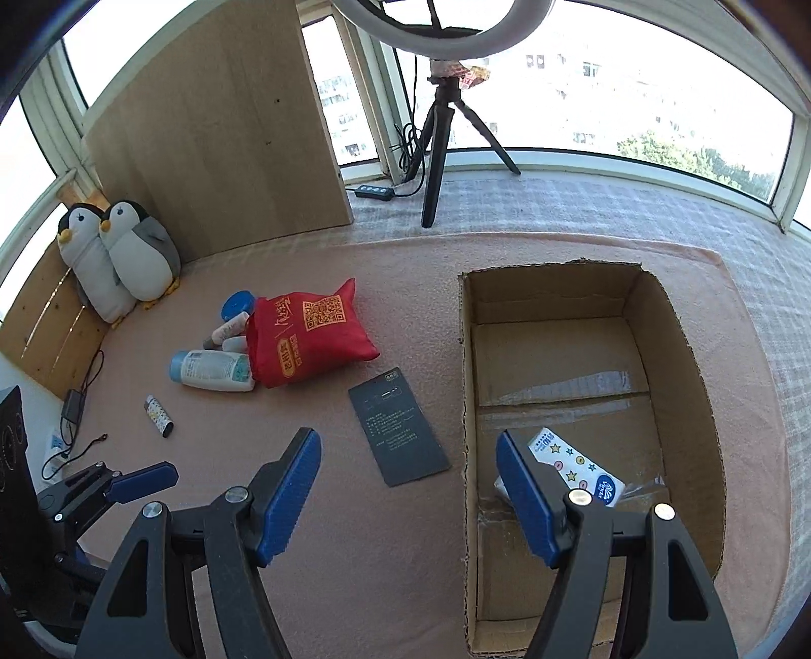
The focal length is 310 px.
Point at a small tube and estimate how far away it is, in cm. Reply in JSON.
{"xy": [230, 327], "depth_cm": 33.0}
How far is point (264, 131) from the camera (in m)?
0.31
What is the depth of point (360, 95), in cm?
34.3
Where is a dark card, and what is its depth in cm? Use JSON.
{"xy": [397, 426], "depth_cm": 24.6}
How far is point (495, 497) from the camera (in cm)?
19.8
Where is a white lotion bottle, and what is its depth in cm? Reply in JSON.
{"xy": [212, 369], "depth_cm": 29.1}
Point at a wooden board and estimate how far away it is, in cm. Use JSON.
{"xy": [218, 132], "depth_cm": 30.5}
